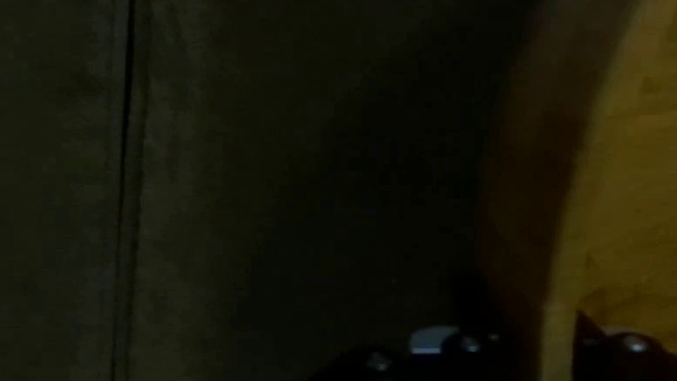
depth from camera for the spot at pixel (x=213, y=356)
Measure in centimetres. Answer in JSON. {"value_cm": 24}
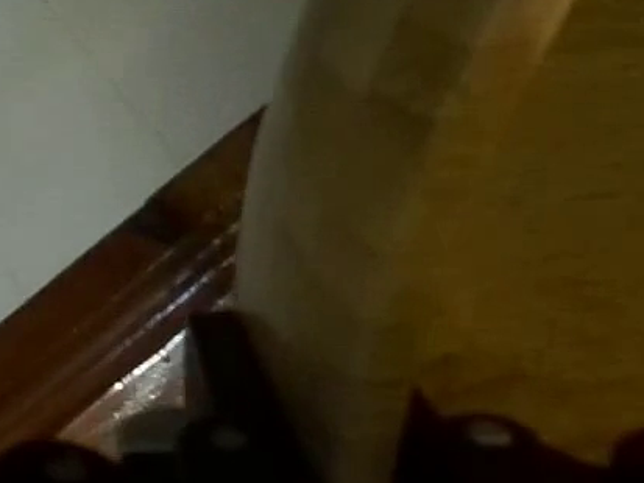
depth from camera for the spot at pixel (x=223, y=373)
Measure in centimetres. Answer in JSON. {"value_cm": 15}
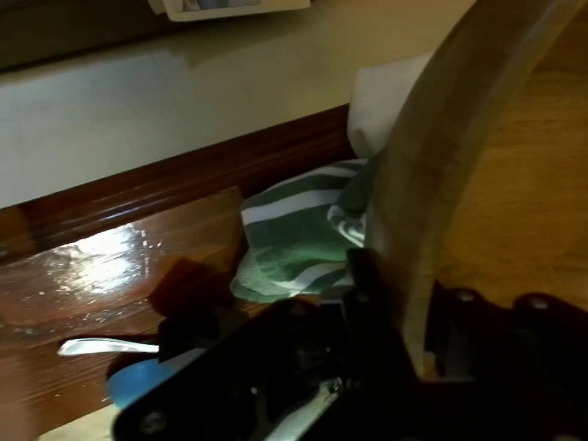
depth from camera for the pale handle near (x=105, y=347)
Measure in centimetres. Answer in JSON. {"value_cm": 37}
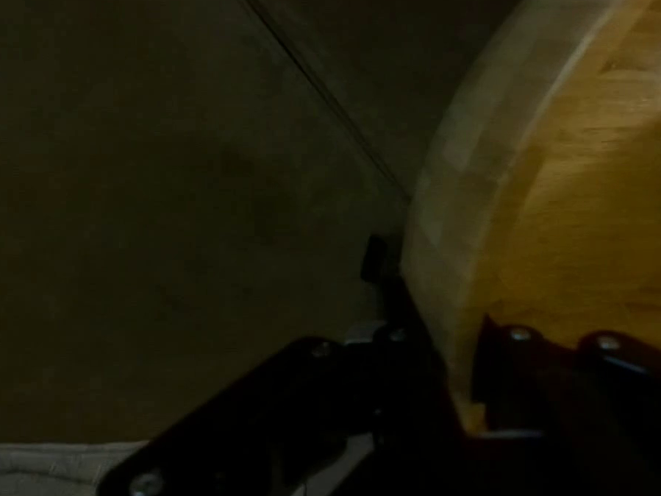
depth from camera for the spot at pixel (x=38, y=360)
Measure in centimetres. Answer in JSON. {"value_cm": 40}
